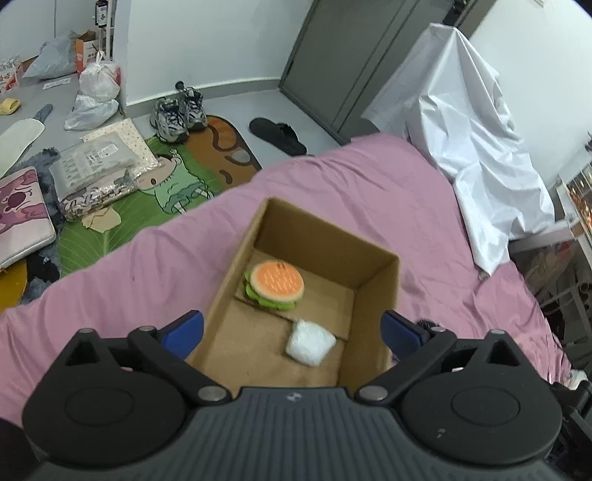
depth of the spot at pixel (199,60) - 97.6 centimeters
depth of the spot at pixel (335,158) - 47.2 centimeters
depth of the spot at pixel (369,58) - 100.0 centimeters
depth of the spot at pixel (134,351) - 7.8 centimeters
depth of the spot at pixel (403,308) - 35.4 centimeters
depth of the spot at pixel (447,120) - 57.5 centimeters
